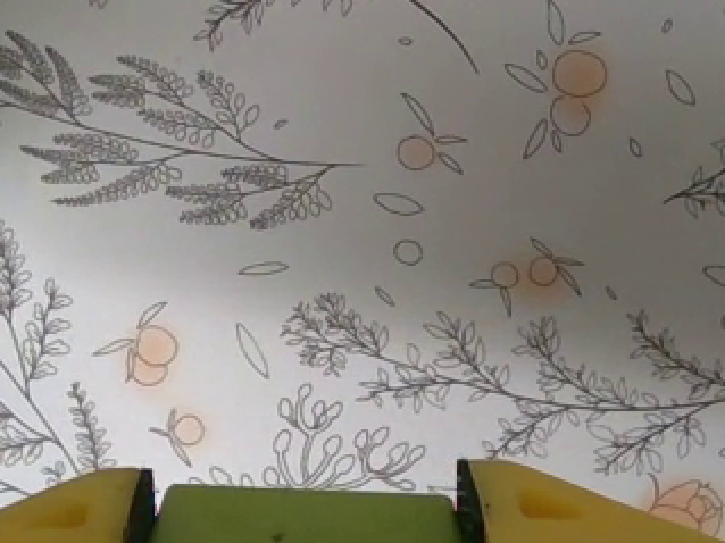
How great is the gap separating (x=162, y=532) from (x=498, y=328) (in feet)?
0.439

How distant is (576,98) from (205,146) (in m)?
0.086

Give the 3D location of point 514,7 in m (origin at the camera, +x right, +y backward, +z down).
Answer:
(0.035, -0.203, -0.061)

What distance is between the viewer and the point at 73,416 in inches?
7.87

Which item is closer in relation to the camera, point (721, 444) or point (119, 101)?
point (119, 101)

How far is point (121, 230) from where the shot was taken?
0.197 metres

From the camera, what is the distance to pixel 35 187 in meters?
0.193

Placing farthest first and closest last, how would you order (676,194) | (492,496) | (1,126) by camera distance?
(676,194) → (1,126) → (492,496)

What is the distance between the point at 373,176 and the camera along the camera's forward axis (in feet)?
0.667

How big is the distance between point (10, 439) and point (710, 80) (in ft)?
0.595

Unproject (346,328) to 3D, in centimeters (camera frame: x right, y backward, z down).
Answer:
(-0.4, -20.6, 1.3)

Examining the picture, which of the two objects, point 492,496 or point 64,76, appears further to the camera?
point 64,76

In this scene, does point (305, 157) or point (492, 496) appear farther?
point (305, 157)

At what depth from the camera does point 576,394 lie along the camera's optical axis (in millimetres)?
215

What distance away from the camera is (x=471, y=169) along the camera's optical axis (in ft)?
0.676

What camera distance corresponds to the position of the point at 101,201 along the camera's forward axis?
19.6 centimetres

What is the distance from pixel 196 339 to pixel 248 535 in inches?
4.63

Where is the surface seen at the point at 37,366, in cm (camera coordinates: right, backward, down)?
(-7.3, -19.8, 2.1)

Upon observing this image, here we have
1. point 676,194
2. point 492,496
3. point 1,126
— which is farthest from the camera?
point 676,194

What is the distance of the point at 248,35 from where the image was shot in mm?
196

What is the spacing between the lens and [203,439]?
20.4 centimetres

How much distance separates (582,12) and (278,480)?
0.129 m

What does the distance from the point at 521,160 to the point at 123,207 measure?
0.301 ft
